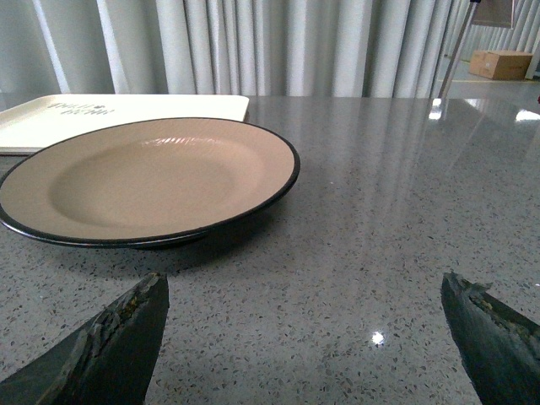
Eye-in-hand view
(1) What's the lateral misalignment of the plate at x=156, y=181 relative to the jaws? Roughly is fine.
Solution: Roughly 0.11 meters left for the plate at x=156, y=181.
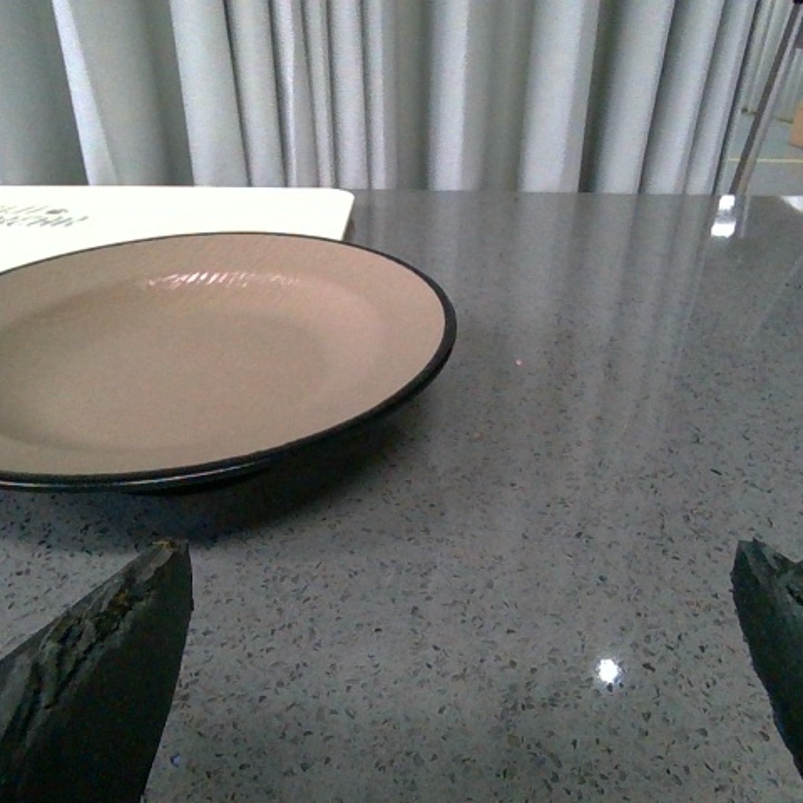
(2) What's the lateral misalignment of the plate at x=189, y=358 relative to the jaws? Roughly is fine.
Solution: Roughly 0.10 meters left for the plate at x=189, y=358.
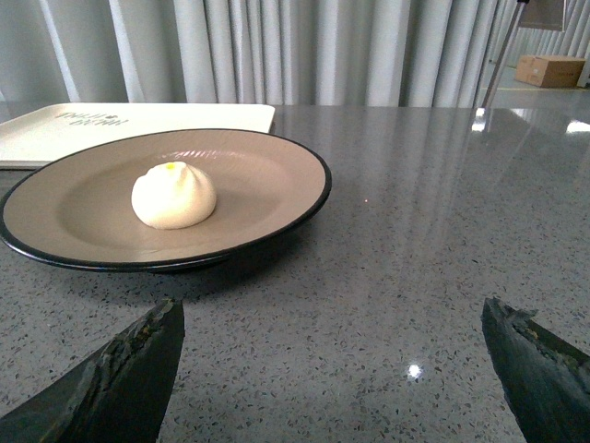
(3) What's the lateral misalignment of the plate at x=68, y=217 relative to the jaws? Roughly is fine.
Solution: Roughly 0.16 meters left for the plate at x=68, y=217.
